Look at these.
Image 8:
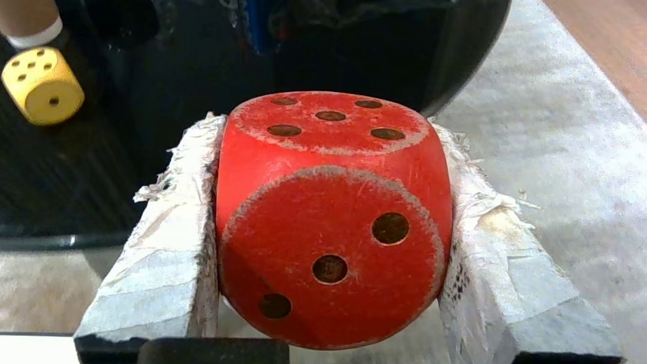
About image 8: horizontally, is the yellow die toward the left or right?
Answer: left
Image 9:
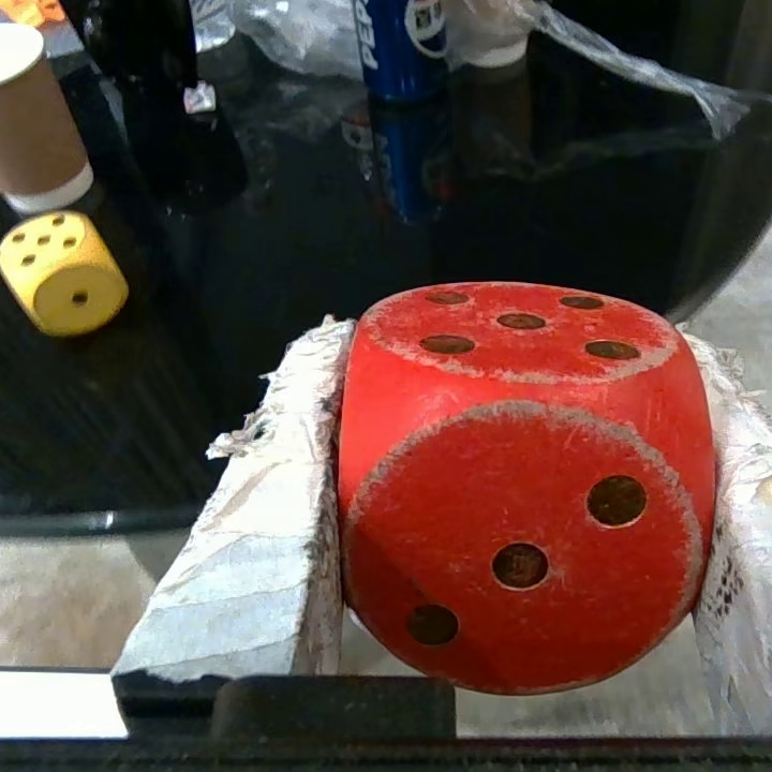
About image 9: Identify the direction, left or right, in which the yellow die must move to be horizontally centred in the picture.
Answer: right
